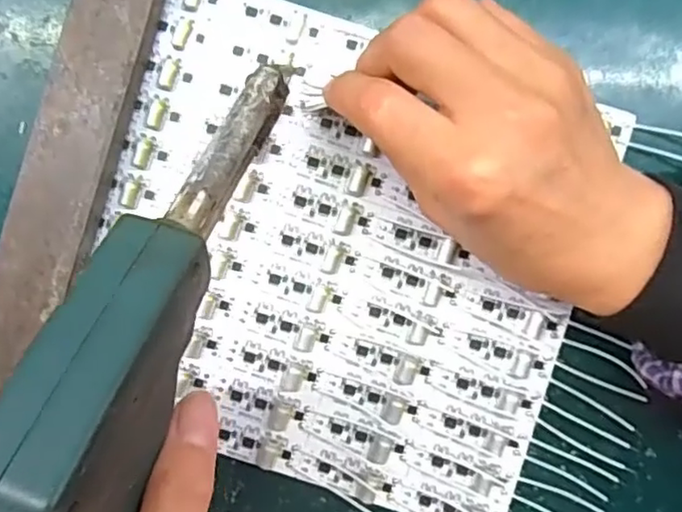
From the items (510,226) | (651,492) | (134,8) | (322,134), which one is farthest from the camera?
(651,492)

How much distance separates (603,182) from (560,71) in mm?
42

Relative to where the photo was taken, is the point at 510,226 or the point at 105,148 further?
the point at 105,148

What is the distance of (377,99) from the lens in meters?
0.214

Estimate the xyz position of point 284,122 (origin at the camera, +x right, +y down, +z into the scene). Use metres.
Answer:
(-0.025, -0.058, 0.266)

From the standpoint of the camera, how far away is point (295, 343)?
27.6cm

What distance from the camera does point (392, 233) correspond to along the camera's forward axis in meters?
0.276

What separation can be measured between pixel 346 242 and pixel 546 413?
115mm

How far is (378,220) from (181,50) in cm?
11.4

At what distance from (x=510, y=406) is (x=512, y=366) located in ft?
0.056

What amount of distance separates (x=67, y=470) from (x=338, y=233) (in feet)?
0.537

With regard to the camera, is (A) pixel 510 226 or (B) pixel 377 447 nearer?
(A) pixel 510 226

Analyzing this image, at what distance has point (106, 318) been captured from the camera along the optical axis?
148 mm

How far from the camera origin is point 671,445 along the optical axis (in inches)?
11.81

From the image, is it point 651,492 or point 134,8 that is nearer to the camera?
point 134,8

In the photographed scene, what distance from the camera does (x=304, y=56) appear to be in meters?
0.264

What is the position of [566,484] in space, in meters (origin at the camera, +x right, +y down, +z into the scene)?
(0.097, 0.099, 0.295)

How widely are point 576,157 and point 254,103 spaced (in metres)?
0.110

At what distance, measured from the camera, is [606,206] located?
0.226m

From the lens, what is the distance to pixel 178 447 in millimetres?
187

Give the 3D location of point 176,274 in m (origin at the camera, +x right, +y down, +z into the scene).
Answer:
(-0.043, 0.005, 0.158)

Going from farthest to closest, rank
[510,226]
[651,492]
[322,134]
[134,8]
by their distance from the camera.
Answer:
[651,492] → [322,134] → [134,8] → [510,226]

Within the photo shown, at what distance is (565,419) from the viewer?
0.957ft
